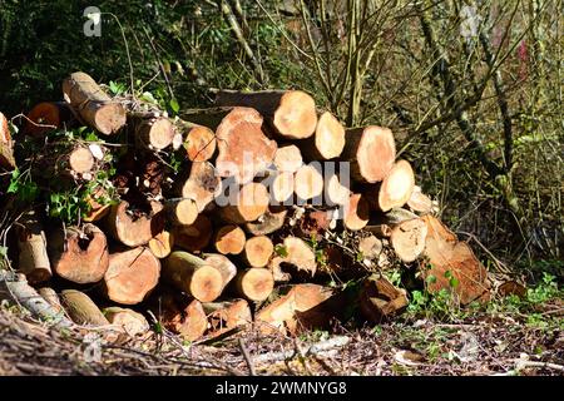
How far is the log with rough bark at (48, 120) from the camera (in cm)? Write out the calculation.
Endpoints: (25, 129), (70, 110)
True span ≈ 27.1 cm
Span in pixels = √((70 - 25)² + (129 - 110)²) = 49 px
Focal length ≈ 960 px
Distance = focal length · true span / span in pixels = 960 · 27.1 / 49 = 530.9 cm
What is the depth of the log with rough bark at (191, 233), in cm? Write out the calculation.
Endpoints: (172, 231), (212, 231)
True span ≈ 22.4 cm
Span in pixels = 212 - 172 = 40 px
Distance = focal length · true span / span in pixels = 960 · 22.4 / 40 = 537.6 cm
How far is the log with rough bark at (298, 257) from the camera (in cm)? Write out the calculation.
Endpoints: (284, 238), (313, 274)
True span ≈ 27.7 cm
Span in pixels = √((313 - 284)² + (274 - 238)²) = 46 px
Distance = focal length · true span / span in pixels = 960 · 27.7 / 46 = 578.1 cm
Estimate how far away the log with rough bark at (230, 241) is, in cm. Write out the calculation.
Endpoints: (213, 240), (246, 240)
True span ≈ 18.3 cm
Span in pixels = 246 - 213 = 33 px
Distance = focal length · true span / span in pixels = 960 · 18.3 / 33 = 532.4 cm
